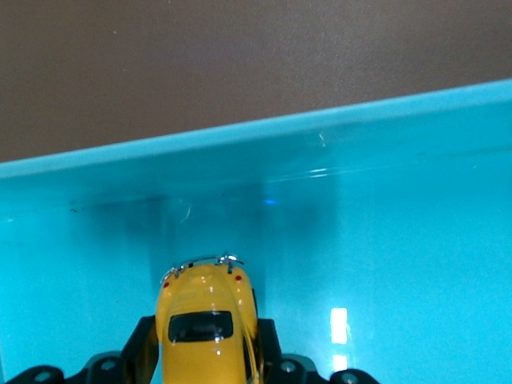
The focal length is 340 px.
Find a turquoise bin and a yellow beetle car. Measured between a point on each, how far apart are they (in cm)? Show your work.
Turquoise bin: at (365, 214), depth ≈ 16.9 cm
Yellow beetle car: at (207, 311), depth ≈ 13.8 cm
Offset in the image plane ≈ 8.6 cm
Depth offset = 16.9 - 13.8 = 3.1 cm
Total distance = √(offset in the image plane² + depth offset²) = √(8.6² + 3.1²) = 9.1 cm
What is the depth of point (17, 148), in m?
0.195
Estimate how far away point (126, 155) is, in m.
0.085
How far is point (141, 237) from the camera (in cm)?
18.7
